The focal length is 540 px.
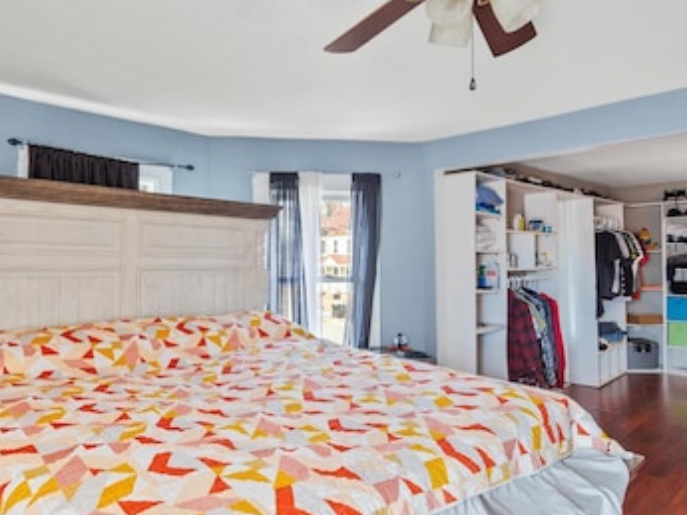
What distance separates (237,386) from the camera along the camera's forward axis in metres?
2.16

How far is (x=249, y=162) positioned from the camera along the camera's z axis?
410cm

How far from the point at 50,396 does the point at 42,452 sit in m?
0.64

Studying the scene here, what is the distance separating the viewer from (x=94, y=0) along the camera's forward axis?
1909 millimetres

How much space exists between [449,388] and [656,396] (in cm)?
401

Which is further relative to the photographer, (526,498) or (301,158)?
(301,158)

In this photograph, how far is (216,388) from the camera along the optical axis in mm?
2121

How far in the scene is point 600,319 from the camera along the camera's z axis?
596 cm

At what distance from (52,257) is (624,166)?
495cm

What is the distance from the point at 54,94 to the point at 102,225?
0.81m

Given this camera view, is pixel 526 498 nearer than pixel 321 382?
Yes

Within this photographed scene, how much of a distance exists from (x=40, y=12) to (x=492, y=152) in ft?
10.2

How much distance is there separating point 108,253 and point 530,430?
2285mm

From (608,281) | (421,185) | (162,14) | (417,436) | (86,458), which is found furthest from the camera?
(608,281)

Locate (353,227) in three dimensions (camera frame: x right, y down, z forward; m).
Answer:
(0.05, -0.24, 4.32)

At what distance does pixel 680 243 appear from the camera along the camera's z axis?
640 centimetres

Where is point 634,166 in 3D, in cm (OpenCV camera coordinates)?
(267, -85, 531)

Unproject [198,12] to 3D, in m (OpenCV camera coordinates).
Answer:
(-0.57, -0.95, 2.03)

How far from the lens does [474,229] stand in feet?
14.3

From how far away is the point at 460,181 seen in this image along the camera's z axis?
14.2 feet

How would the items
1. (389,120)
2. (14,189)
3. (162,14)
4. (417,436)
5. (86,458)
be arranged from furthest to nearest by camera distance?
(389,120), (14,189), (162,14), (417,436), (86,458)

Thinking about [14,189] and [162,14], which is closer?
[162,14]

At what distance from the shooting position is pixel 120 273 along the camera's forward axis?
295 cm
